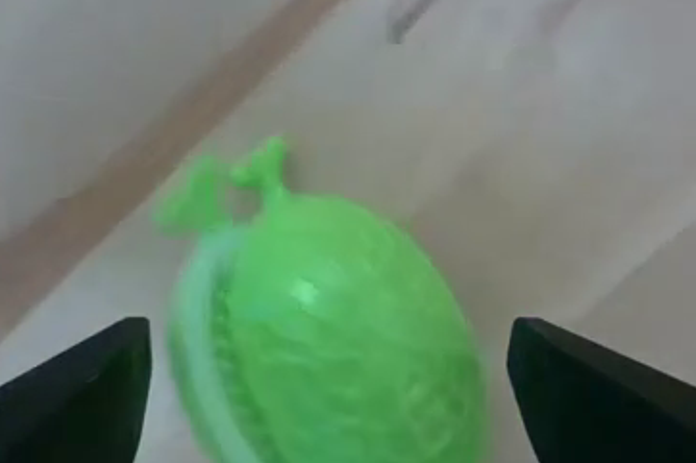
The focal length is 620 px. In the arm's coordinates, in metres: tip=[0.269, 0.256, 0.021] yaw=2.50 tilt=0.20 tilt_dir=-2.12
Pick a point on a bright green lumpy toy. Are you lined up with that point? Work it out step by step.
Bright green lumpy toy: pixel (327, 358)
Spot straight below the gripper: (341, 337)
Offset right in the image ≈ -0.003 m
Offset up in the image ≈ -0.005 m
Image right, in the arm's axes = (cos(yaw), sin(yaw)) = (cos(2.50), sin(2.50)) = (-0.801, 0.598)
Image up, in the arm's axes = (-sin(yaw), cos(yaw)) = (-0.598, -0.801)
Move = offset right × image right + offset up × image up = -0.003 × (-0.801, 0.598) + (-0.005) × (-0.598, -0.801) = (0.005, 0.002) m
Goal = tip + move = (0.269, 0.256) + (0.005, 0.002) = (0.274, 0.258) m
Distance to move = √(0.005² + 0.002²) = 0.005 m
Lined up (within 0.02 m)? 0.005 < 0.02, so yes
